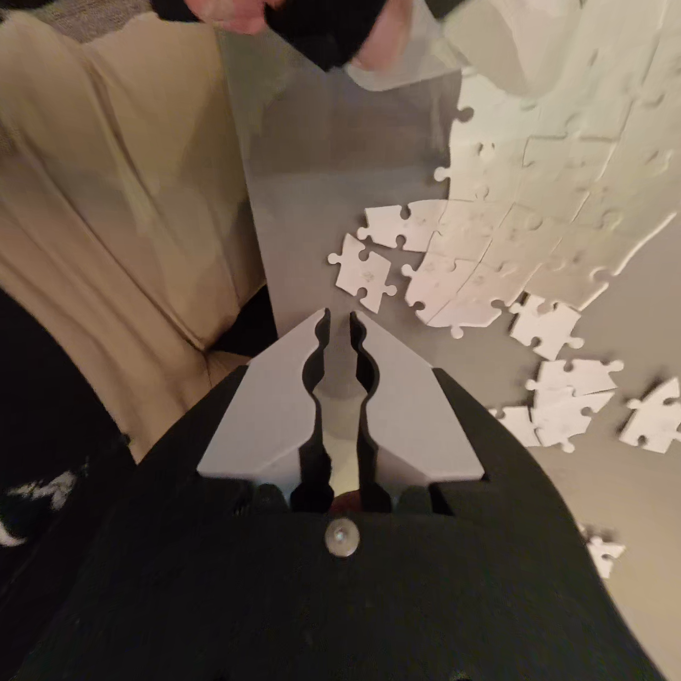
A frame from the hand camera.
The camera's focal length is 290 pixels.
**Work out which of the spot at pixel <156, 171> and the spot at pixel <450, 581> is closer to the camera.**
The spot at pixel <450, 581>.

**How far back is the spot at pixel <160, 65> relative to the spot at pixel <416, 401>, as seen by the camera?**
9.4 cm.

**How far back from the spot at pixel <533, 281> is the spot at pixel <106, 97> along the optical axis?**
5.0 cm.

**Depth estimate for the spot at pixel <107, 476>, please.**
17.5 cm.

